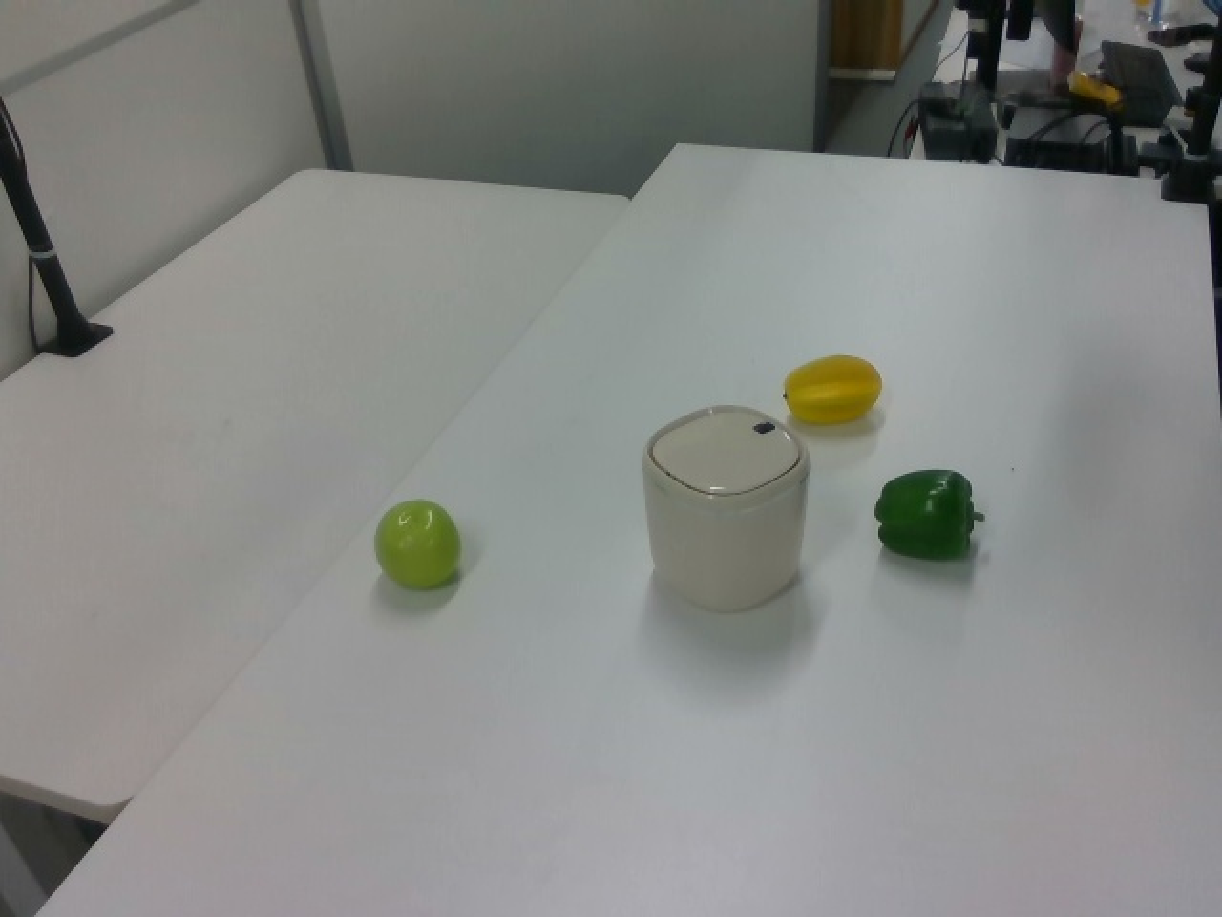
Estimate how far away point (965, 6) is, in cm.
103.7
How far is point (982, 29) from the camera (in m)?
1.05
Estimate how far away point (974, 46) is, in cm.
106.6
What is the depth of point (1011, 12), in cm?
112.8
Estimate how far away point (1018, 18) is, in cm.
112.6
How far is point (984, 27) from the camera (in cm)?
105.6
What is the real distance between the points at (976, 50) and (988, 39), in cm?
1.3
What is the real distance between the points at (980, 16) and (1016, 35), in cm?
11.0
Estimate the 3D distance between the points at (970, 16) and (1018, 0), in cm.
10.2
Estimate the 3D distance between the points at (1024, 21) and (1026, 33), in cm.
1.1
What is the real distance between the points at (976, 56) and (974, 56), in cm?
0.2
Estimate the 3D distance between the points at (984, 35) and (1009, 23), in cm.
9.5
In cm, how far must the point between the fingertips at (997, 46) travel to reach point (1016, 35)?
4.3
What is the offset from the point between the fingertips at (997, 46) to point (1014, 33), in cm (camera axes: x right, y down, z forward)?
2.6, -2.2, 2.7
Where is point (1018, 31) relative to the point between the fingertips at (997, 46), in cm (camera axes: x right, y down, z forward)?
2.8, -2.3, 2.4
